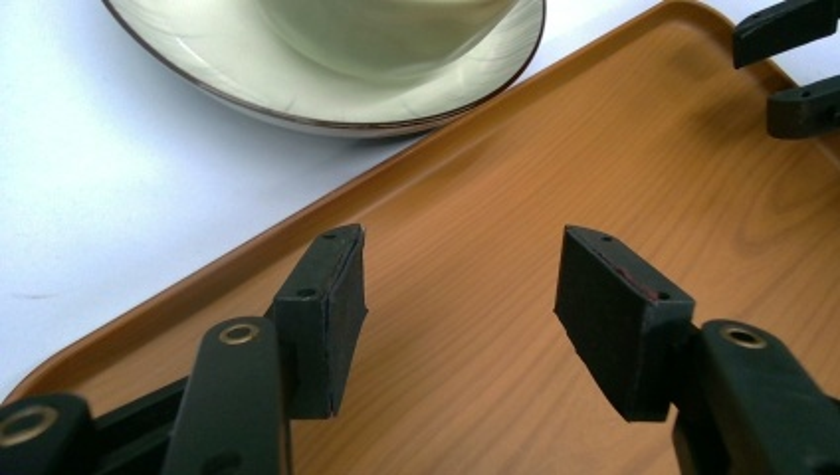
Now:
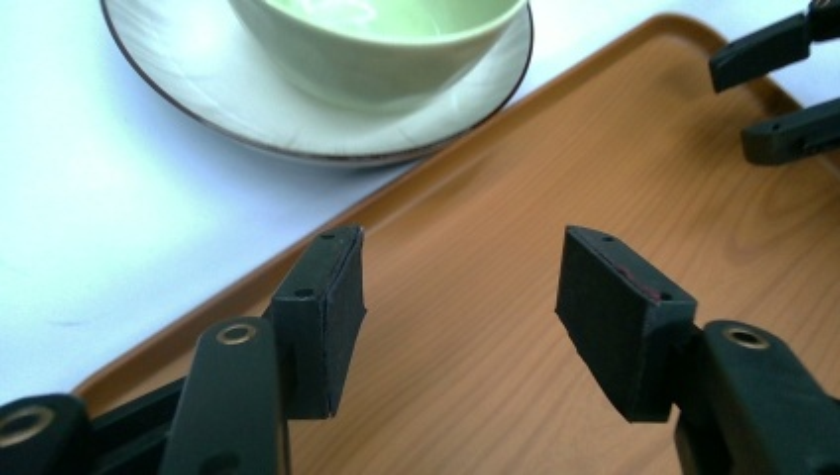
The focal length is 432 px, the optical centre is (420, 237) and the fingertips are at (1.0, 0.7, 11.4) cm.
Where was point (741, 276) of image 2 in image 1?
[749, 269]
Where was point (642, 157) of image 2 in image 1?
[652, 143]
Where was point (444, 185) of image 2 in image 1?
[449, 162]
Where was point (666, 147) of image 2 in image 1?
[676, 133]
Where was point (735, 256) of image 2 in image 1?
[743, 248]
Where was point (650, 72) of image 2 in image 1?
[661, 55]
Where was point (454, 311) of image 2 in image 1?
[457, 296]
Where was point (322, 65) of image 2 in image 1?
[325, 23]
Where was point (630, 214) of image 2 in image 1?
[638, 203]
